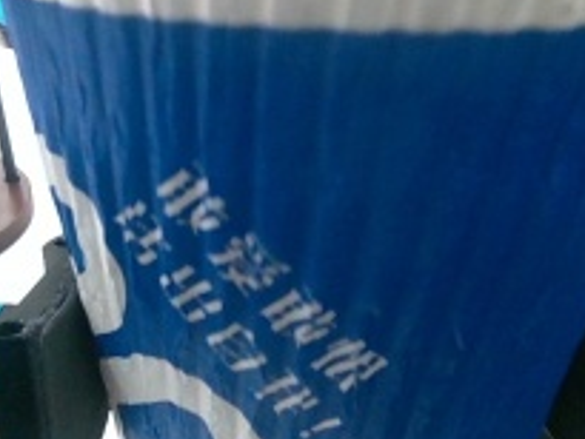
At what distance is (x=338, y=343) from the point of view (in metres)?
0.060

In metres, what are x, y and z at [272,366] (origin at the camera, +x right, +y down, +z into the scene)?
(-0.002, 0.015, 0.062)

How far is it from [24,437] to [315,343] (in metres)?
0.038

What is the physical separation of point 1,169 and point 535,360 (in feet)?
1.101

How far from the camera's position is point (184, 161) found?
53mm

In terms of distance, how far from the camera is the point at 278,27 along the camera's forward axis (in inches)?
1.78

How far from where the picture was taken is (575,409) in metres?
0.087

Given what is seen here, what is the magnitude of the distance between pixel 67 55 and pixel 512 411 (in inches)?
2.38

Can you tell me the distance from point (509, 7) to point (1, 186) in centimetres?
33.1

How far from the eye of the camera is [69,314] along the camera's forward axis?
0.245 ft

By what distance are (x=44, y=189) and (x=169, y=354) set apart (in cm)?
31.3

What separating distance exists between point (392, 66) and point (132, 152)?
2.3 cm

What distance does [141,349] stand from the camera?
6.9cm

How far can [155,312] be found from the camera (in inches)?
2.50

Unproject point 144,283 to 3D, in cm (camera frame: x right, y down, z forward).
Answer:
(-1.5, 0.7, 6.2)

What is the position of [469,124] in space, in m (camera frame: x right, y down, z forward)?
(0.013, -0.007, 0.049)

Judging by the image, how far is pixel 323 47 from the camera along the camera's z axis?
0.046 m

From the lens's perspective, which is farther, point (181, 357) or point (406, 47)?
point (181, 357)

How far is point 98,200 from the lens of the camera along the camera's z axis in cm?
6.0
